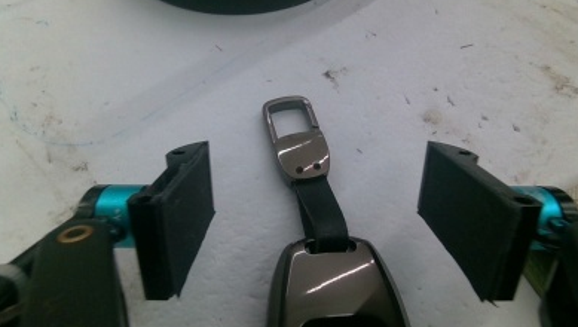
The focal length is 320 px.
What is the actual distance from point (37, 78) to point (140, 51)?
4.8 centimetres

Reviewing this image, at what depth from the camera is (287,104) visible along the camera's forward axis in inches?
5.68

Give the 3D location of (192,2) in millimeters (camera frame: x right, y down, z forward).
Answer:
(-53, -88, 174)

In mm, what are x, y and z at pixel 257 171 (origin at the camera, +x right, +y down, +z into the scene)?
(-13, 3, 130)

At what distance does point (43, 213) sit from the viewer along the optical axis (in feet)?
0.39

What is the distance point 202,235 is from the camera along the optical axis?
0.294 ft

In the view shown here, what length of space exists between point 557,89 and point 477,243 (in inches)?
5.40

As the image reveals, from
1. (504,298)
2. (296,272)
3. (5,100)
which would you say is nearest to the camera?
(504,298)

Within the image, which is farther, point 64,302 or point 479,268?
point 479,268

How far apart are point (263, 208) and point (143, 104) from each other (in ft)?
0.24

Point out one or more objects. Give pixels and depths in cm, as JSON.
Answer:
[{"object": "key fob", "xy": [335, 281], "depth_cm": 9.2}]

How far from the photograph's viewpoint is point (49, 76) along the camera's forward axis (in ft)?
0.49

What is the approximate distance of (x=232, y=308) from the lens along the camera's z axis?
10.4 centimetres

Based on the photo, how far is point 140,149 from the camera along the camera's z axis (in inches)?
5.22

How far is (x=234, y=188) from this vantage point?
12.6 centimetres

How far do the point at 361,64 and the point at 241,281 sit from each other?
0.12 metres

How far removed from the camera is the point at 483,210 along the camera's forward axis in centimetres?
7.1

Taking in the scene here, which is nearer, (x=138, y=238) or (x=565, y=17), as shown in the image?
(x=138, y=238)
